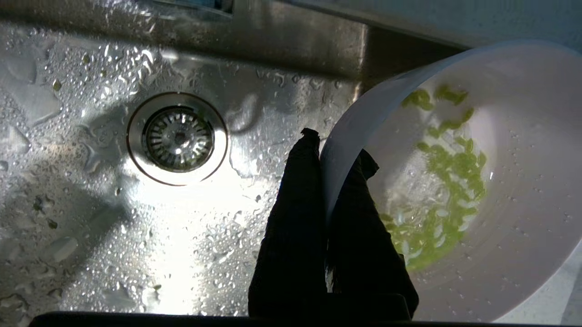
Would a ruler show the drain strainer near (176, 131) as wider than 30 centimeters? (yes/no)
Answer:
No.
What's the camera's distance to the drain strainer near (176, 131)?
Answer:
36 centimeters.
